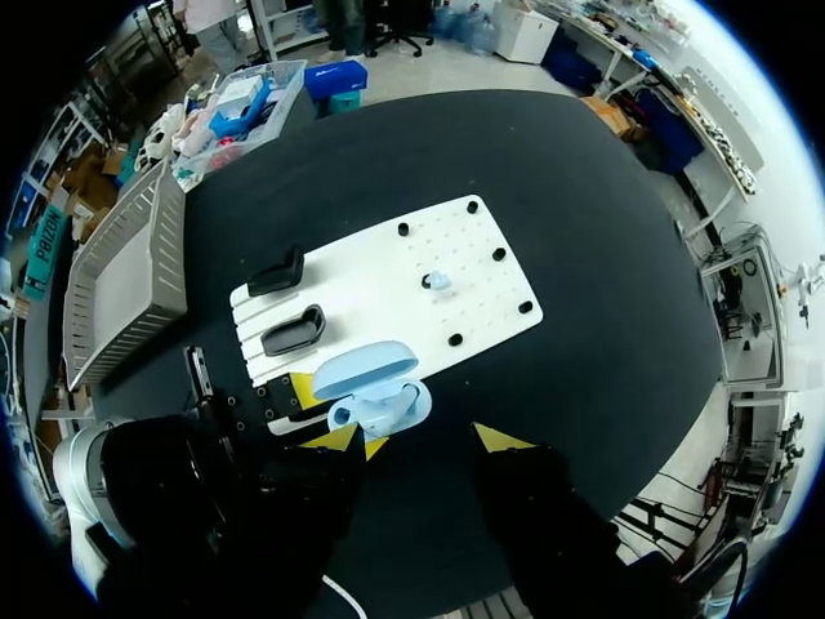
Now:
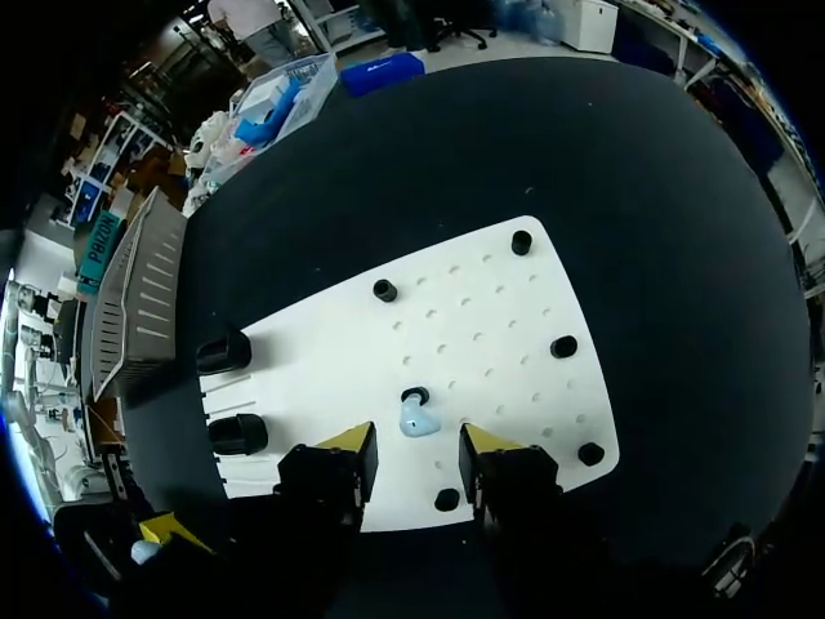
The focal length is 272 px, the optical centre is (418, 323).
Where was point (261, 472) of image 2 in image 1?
[309, 369]
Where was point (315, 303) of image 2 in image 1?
[353, 239]
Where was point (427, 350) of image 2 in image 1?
[429, 259]
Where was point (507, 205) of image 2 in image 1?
[461, 189]
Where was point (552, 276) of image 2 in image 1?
[488, 223]
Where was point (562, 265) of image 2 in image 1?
[493, 218]
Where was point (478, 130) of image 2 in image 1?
[442, 145]
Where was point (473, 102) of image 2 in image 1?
[437, 125]
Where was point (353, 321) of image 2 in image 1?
[383, 247]
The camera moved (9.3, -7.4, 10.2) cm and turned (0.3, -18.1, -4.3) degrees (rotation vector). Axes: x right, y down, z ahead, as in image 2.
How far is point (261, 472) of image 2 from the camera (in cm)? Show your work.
Match in image 1: (309, 369)
Lens distortion: too large to triangulate
Depth ≈ 15.9 cm
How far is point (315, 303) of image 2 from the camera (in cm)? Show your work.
Match in image 1: (353, 239)
Lens distortion: small
Without the rotation = (353, 239) rotated by (-0.3, 18.1, 4.3) degrees = (446, 241)
Shift in x = 446 − 315 = 131 px
Pixels from centre = 446 − 418 = 28 px
Depth = (focal length × move right − pixels from centre × move ahead) ÷ shift = (272 × 9.3 − 28 × 10.2) ÷ 131 = (2529.6 − 285.6) ÷ 131 = 2244 ÷ 131 = 17.1 cm
